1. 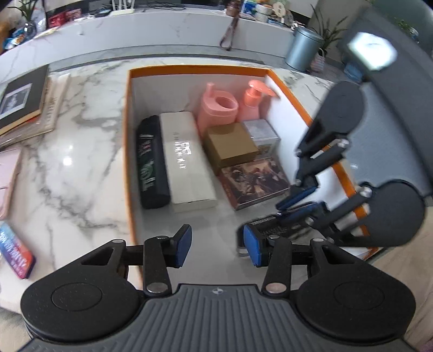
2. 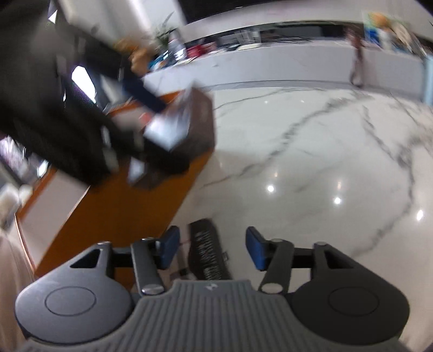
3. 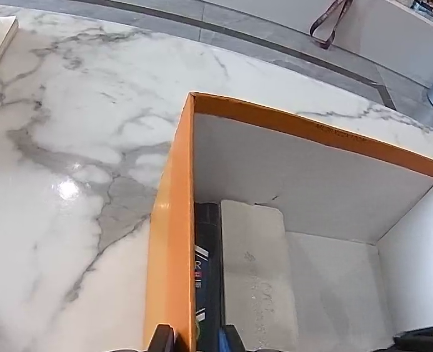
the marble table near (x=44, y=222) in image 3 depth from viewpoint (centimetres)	27.7
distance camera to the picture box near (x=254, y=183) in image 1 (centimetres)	26.6
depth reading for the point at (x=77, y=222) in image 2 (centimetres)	14.6
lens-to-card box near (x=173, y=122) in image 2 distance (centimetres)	13.0
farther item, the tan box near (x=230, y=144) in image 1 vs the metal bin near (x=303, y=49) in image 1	metal bin
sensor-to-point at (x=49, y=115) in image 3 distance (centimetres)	35.0
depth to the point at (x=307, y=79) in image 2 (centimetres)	132.3
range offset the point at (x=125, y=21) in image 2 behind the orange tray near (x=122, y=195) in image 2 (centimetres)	158.4
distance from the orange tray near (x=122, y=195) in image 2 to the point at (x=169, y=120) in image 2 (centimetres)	9.6
